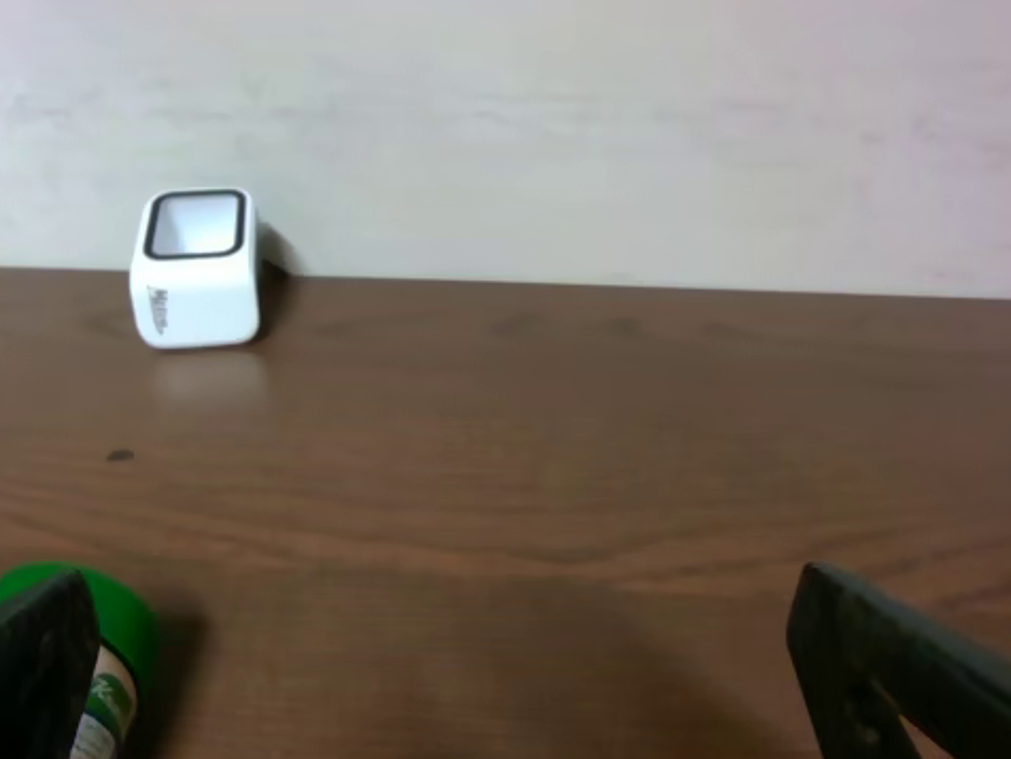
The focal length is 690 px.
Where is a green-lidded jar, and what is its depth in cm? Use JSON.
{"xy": [126, 621], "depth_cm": 23.8}
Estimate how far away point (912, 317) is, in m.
0.548
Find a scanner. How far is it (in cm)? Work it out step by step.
Pixel: (200, 264)
Edges: (129, 270), (259, 266)
Size in the image = sqrt((259 - 129)^2 + (270 - 266)^2) = 130 px
True size ≈ 8.9 cm
Distance = focal length * true size / size in the image = 690 * 8.9 / 130 = 47.2 cm
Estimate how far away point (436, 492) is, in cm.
37.2
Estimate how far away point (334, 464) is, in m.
0.392
